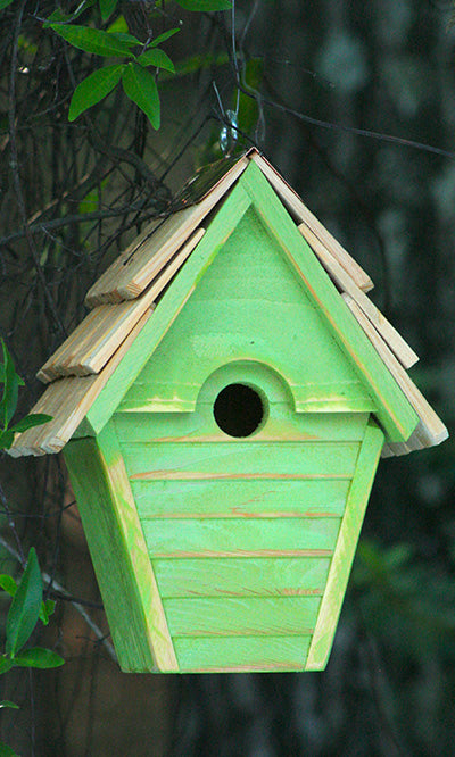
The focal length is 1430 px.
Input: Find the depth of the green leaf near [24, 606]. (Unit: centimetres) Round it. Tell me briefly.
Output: The distance from the camera to the green leaf near [24, 606] is 67 cm.
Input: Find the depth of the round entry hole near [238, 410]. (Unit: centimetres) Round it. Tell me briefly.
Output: The distance from the camera to the round entry hole near [238, 410] is 84 cm.
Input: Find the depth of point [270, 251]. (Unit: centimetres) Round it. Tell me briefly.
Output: The distance from the camera to point [270, 251] is 72 cm.
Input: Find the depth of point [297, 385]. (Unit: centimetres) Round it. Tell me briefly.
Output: The distance from the camera to point [297, 385] is 72 cm.
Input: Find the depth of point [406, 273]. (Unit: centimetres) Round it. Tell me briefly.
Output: The distance from the camera to point [406, 273] is 103 cm.
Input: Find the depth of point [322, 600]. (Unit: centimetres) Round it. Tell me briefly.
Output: The distance from the camera to point [322, 600] is 74 cm.
